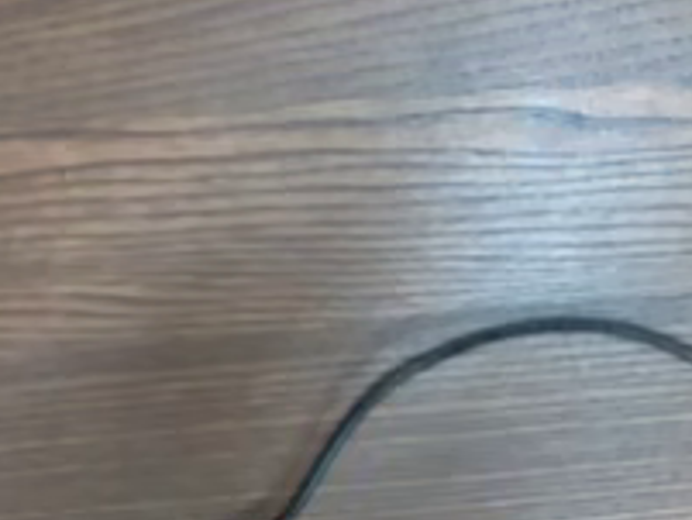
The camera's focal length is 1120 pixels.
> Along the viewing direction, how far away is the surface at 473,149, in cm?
37
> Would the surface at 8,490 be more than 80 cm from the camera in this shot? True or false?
false
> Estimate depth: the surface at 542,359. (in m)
0.37
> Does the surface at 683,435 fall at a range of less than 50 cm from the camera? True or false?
true
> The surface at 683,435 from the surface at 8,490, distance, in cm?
22
